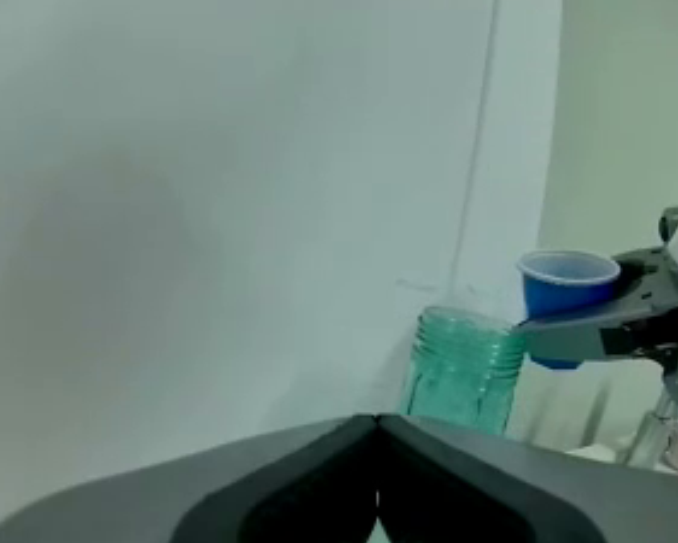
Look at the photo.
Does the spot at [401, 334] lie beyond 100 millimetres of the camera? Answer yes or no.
yes
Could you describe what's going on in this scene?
A gripper at the right is holding a blue cup with a pale inside, next to a translucent green jar with a ridged neck. Behind them is a plain, pale surface, and the dark jaws of another gripper fill the bottom of the view.
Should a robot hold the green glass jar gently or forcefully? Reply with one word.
Gently
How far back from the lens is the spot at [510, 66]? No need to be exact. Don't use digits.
three hundred nine millimetres
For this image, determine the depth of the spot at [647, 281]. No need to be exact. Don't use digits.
one hundred eighty-six millimetres
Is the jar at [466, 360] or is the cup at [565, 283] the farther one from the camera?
the cup
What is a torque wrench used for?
It tightens a nut or bolt to a chosen amount of turning force.
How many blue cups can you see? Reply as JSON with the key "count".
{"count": 1}
